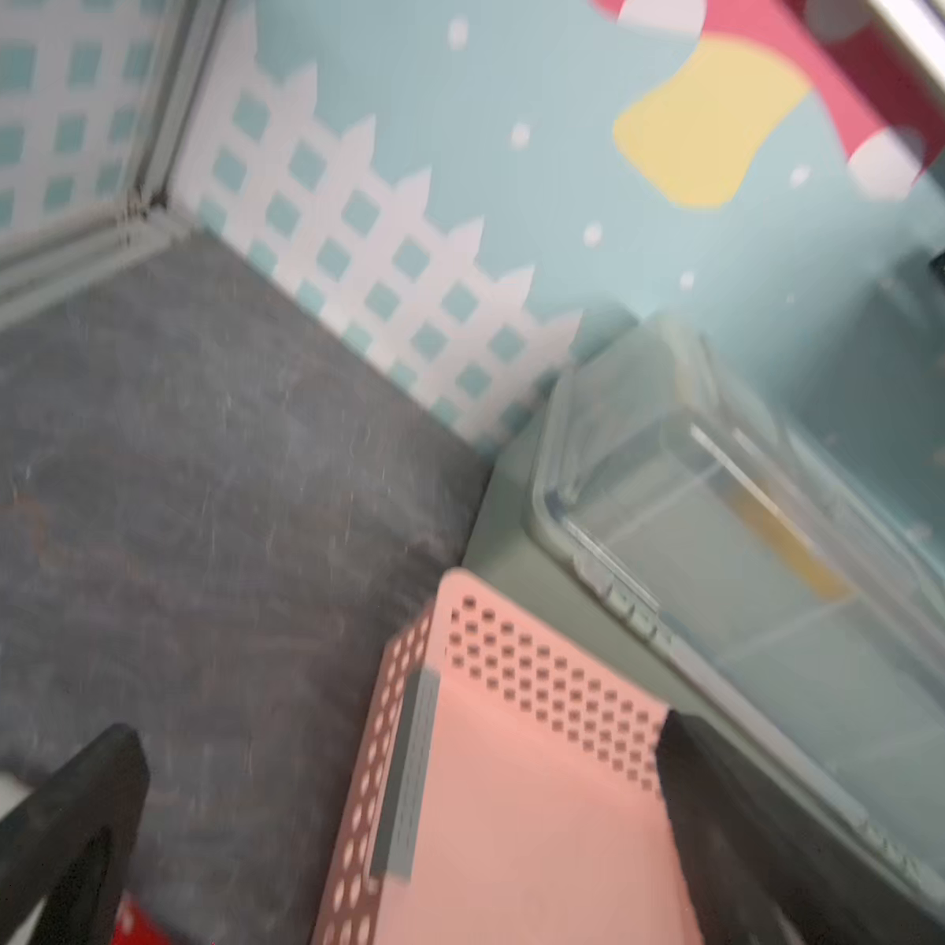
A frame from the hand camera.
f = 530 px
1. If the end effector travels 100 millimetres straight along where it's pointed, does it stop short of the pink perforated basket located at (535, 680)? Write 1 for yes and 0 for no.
1
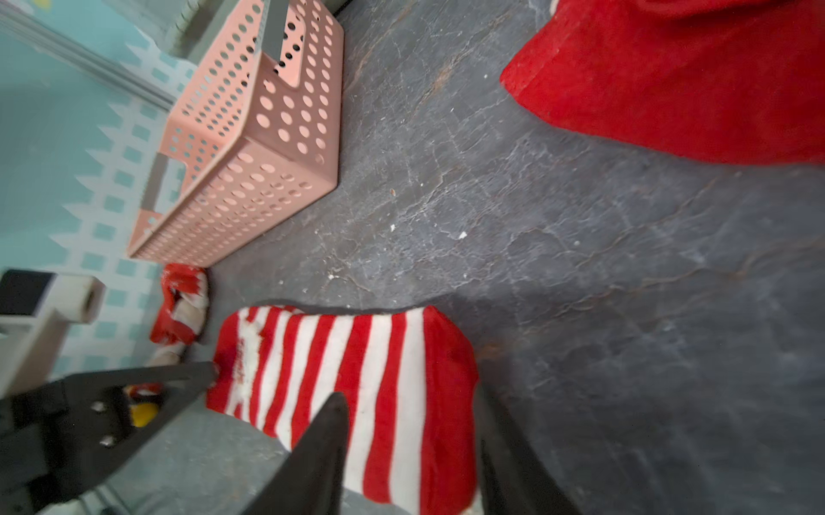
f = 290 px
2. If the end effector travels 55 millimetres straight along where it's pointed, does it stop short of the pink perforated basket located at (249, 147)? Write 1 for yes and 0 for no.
1
